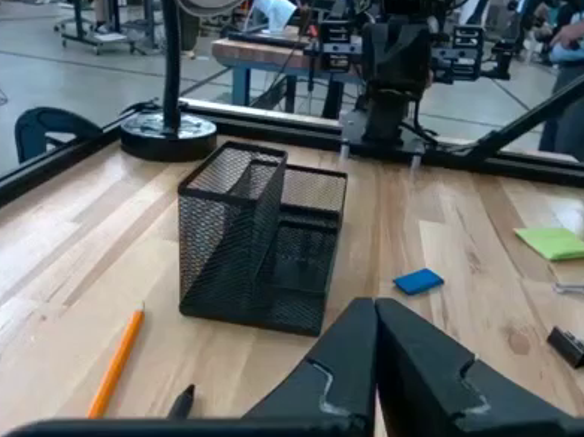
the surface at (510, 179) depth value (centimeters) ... 71.8
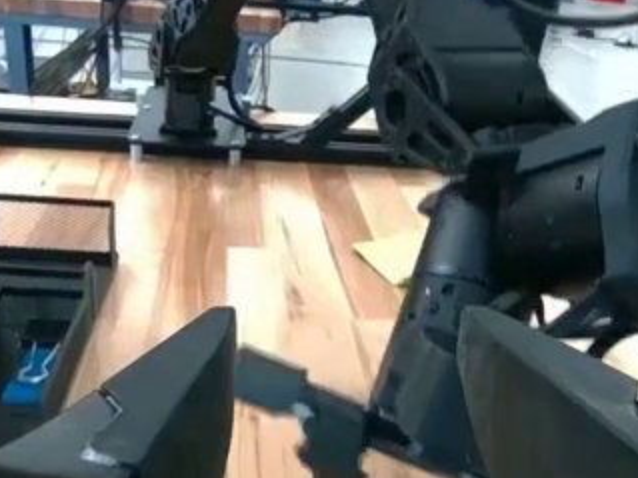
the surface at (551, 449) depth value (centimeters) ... 7.9
